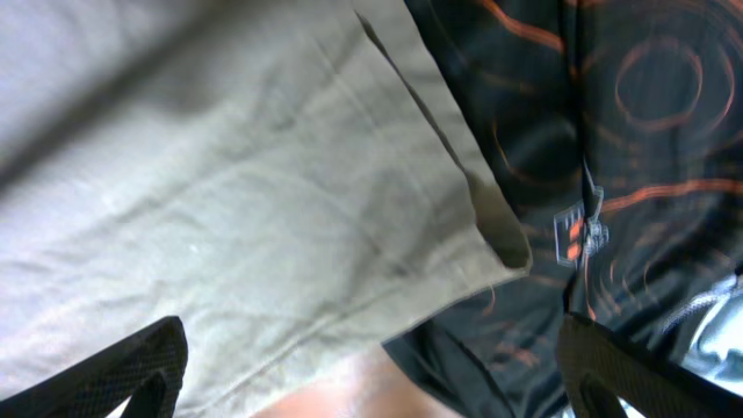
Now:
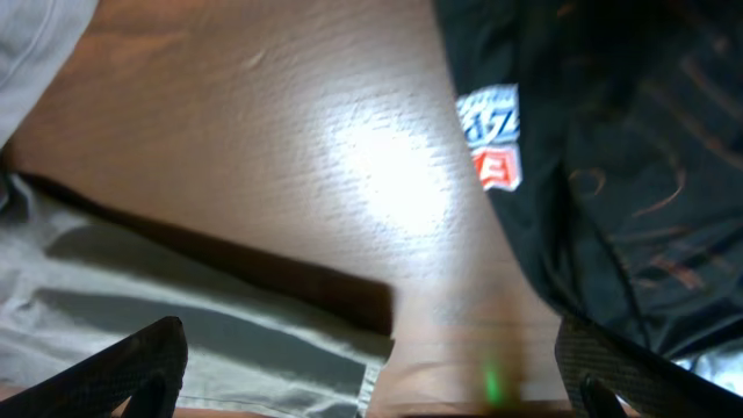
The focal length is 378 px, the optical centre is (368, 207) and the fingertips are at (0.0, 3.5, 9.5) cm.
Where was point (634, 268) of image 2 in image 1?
[485, 356]
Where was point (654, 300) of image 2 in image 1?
[507, 379]
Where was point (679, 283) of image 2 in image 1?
[521, 363]
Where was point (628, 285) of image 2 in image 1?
[485, 370]
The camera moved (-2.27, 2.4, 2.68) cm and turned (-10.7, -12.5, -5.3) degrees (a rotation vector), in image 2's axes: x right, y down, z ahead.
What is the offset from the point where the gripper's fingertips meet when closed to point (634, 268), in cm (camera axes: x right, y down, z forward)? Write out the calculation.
Same point in image 1: (485, 356)
Lens distortion: small
With the camera's turn undone = (485, 356) rotated by (10.7, 12.5, 5.3) degrees = (561, 303)
Parallax in x = 561 - 634 = -73 px
Pixels from centre = 561 - 368 = 193 px
Depth = (focal length * move right - pixels from centre * move ahead) / parallax = (378 * (-2.27) - 193 * 2.68) / (-73) = (-858.06 - 517.24) / (-73) = -1375.3 / (-73) = 18.8 cm
Right of the camera ~ 13.4 cm
Down from the camera ~ 3.1 cm
Offset = (right, down, depth) - fingertips = (13.4, 3.1, 18.8) - (0.0, 3.5, 9.5) = (13.4, -0.4, 9.3) cm
Between the fingers? no
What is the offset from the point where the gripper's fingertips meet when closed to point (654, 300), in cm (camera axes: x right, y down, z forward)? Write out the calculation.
Same point in image 1: (507, 379)
Lens distortion: small
With the camera's turn undone = (507, 379) rotated by (10.7, 12.5, 5.3) degrees = (581, 328)
Parallax in x = 581 - 654 = -73 px
Pixels from centre = 581 - 368 = 213 px
Depth = (focal length * move right - pixels from centre * move ahead) / parallax = (378 * (-2.27) - 213 * 2.68) / (-73) = (-858.06 - 570.84) / (-73) = -1428.9 / (-73) = 19.6 cm
Right of the camera ~ 15.0 cm
Down from the camera ~ 4.9 cm
Offset = (right, down, depth) - fingertips = (15.0, 4.9, 19.6) - (0.0, 3.5, 9.5) = (15.0, 1.4, 10.1) cm
Between the fingers? no
